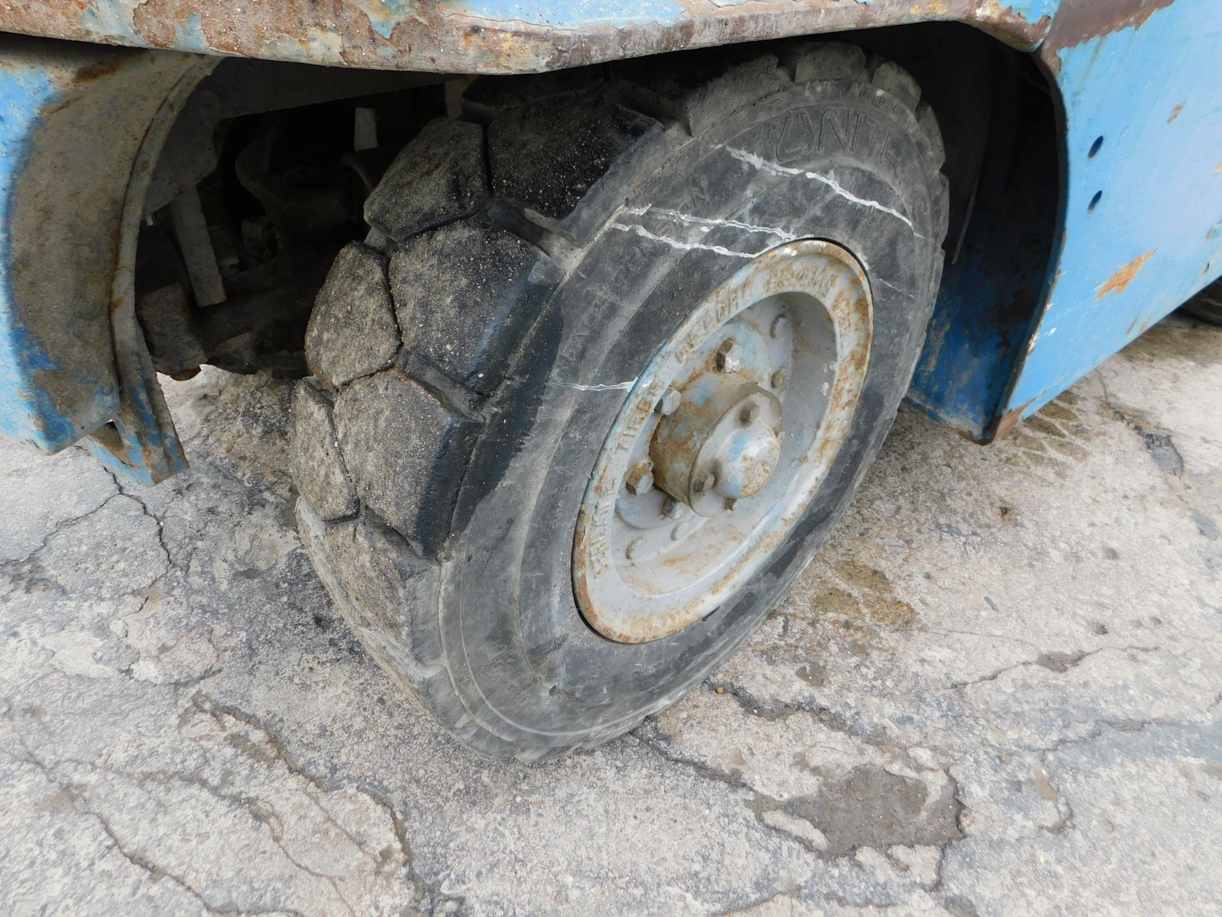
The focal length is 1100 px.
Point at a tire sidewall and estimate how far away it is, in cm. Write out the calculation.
Location: (610, 346)
Edges: (478, 718), (869, 87)
Size in pixels = √((869 − 478)² + (718 − 87)²) = 742 px
True size ≈ 64.0 cm
Depth = focal length × true size ÷ size in pixels = 1100 × 64.0 ÷ 742 = 94.9 cm
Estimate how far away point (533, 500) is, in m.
0.918
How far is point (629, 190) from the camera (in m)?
0.825
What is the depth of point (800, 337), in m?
1.176
